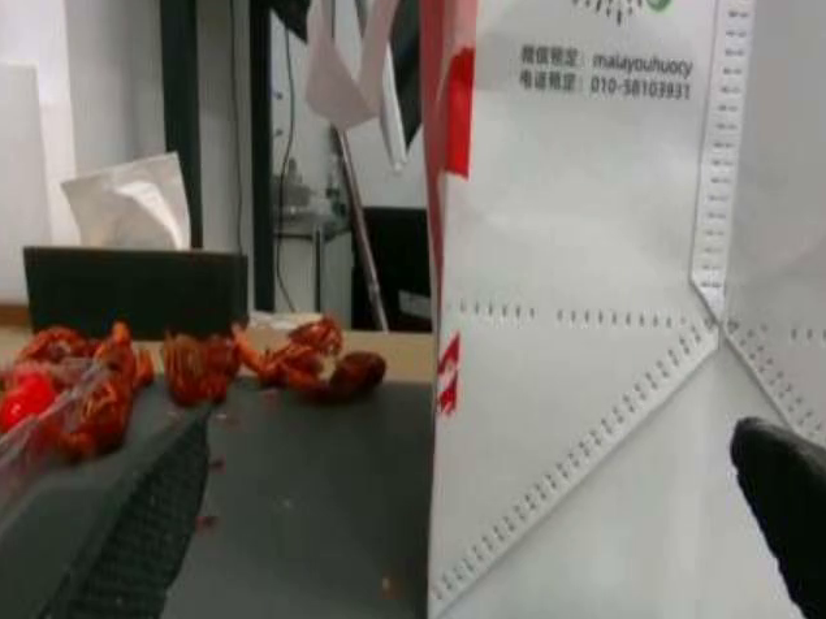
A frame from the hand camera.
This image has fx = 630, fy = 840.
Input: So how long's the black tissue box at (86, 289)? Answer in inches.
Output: 9.6 inches
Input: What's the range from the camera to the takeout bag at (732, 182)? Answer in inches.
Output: 8.4 inches
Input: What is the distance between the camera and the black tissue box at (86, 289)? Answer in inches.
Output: 28.3 inches
